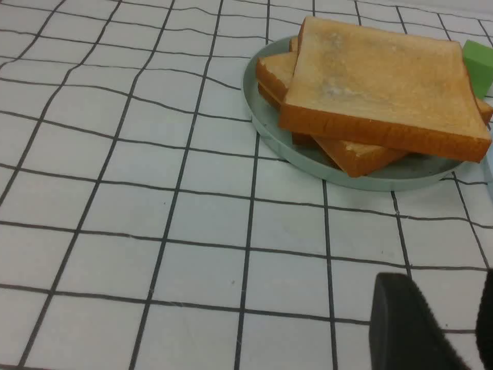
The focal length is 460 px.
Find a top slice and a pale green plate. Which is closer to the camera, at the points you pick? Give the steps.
Top slice: at (380, 93), depth ~ 29.0 cm
Pale green plate: at (416, 171), depth ~ 32.7 cm
Comparison: 29.0 < 32.7
Answer: top slice
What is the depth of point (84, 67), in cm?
34.9
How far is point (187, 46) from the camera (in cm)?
40.0
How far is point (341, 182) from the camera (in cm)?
31.1
